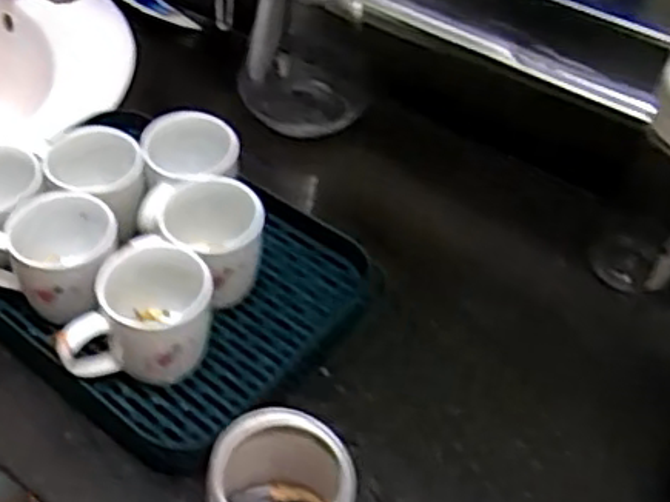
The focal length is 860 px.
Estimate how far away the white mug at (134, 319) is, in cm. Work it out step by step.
Edge pixels: (56, 335), (210, 335)
True size ≈ 11.6 cm
Size in pixels = 210 - 56 = 154 px
Depth = focal length × true size / size in pixels = 860 × 11.6 / 154 = 64.8 cm
